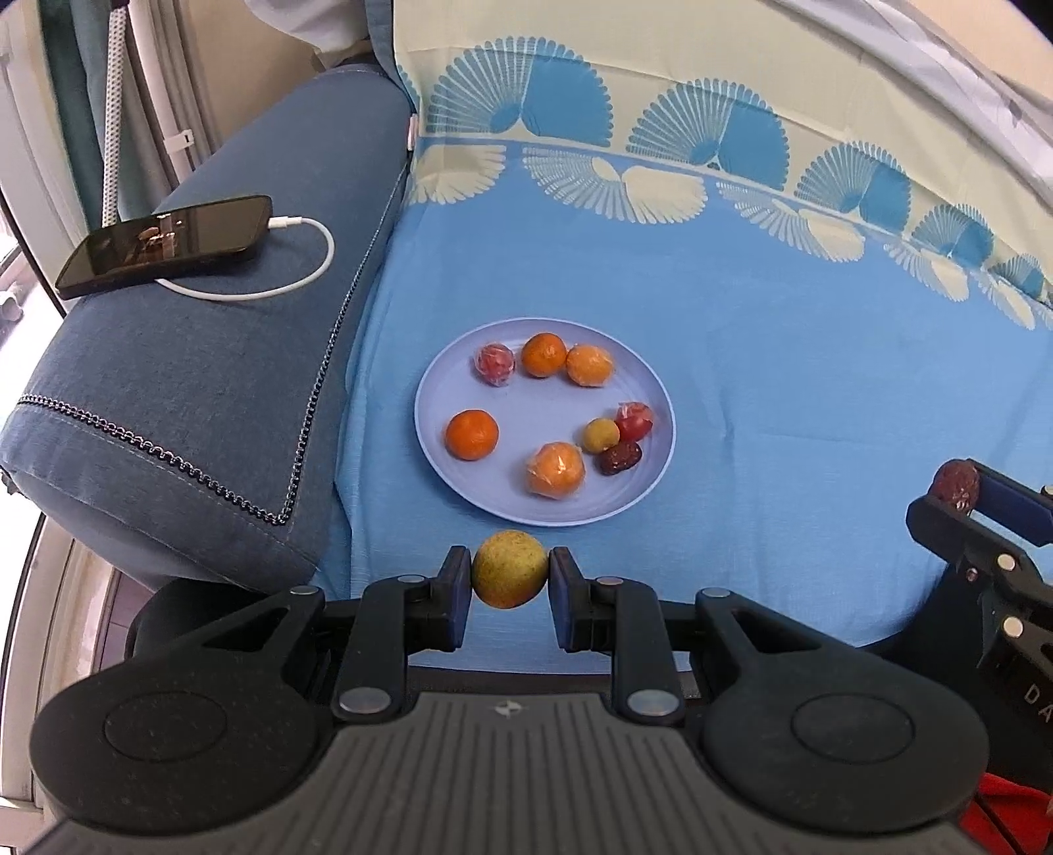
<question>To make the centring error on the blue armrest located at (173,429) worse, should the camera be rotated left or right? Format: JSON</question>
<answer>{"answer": "right"}</answer>
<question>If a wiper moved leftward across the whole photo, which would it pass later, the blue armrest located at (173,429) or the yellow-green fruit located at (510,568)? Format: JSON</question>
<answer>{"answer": "the blue armrest"}</answer>
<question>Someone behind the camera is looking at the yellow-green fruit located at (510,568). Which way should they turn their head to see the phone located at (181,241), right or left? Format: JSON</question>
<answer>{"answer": "left"}</answer>
